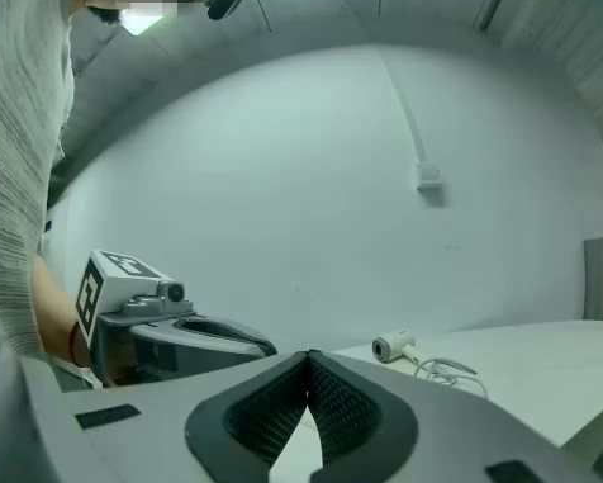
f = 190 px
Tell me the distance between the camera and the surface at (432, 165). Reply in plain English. The camera is 613 millimetres from the surface at (432, 165).
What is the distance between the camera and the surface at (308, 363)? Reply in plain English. 100 millimetres.
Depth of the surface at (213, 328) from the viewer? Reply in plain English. About 157 millimetres from the camera.
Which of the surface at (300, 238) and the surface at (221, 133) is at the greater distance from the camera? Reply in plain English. The surface at (221, 133), by depth.
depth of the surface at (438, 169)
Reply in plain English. Maybe 643 millimetres.
